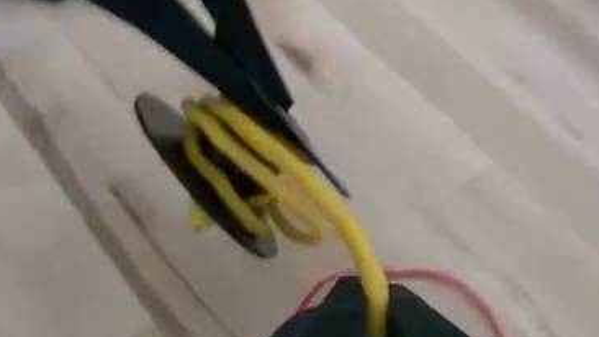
In this photo, of the spot at (511, 69) and the spot at (400, 336), the one closer to the camera is the spot at (400, 336).
As far as I can tell, the spot at (177, 67) is 0.281 metres from the camera.
Between the spot at (522, 213) and the spot at (334, 17), the one that comes first in depth is the spot at (522, 213).
Between the spot at (573, 46) and the spot at (400, 336), the distance is 0.301 metres.
In camera coordinates, the spot at (573, 46) has a depth of 0.320 metres.
distance from the spot at (341, 20) to the spot at (522, 213) is roughly 0.149 metres
